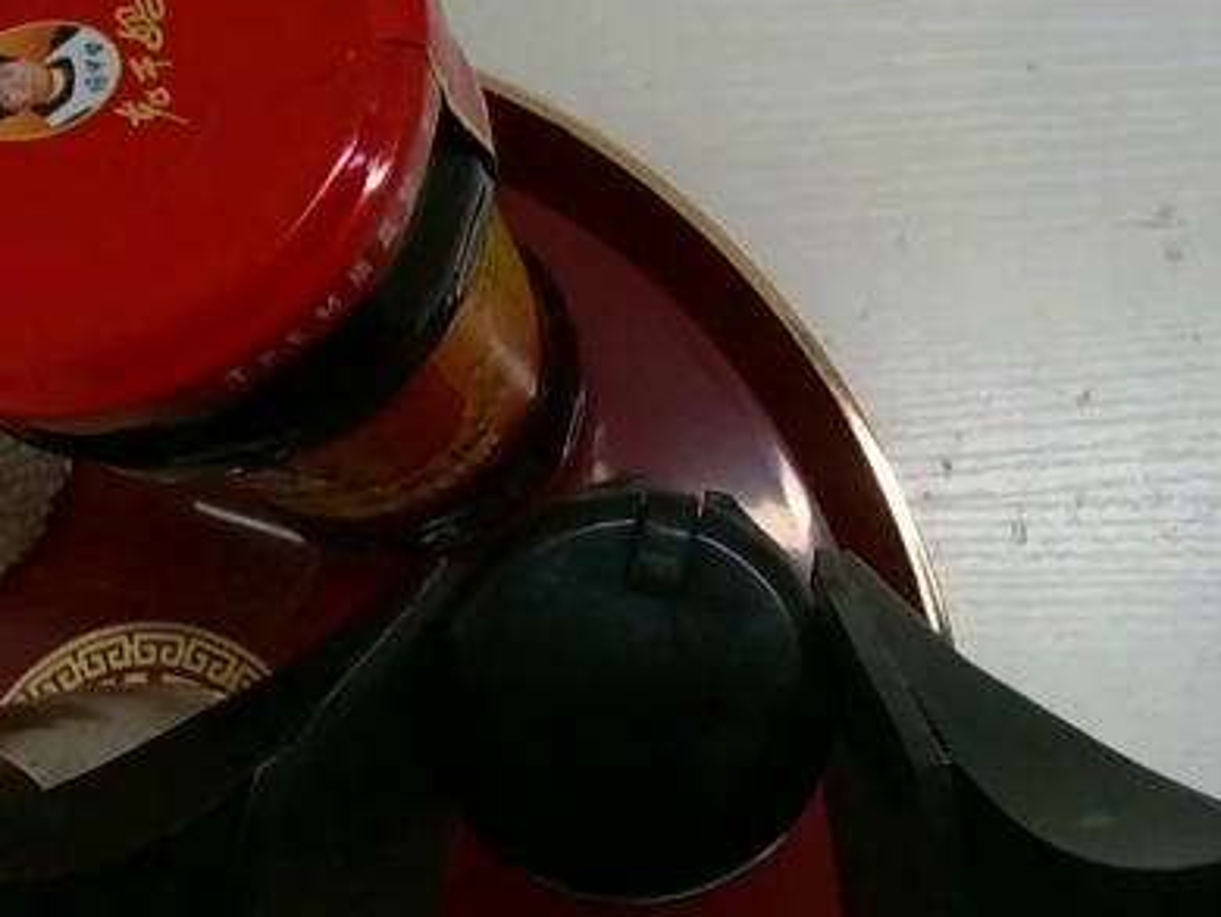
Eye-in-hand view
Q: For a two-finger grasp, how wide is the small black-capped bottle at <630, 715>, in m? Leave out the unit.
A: 0.039
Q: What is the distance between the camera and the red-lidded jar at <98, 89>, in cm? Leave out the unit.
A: 11.0
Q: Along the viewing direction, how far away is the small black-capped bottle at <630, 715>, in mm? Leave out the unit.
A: 121
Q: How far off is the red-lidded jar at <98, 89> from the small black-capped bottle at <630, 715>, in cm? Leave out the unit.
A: 7.6
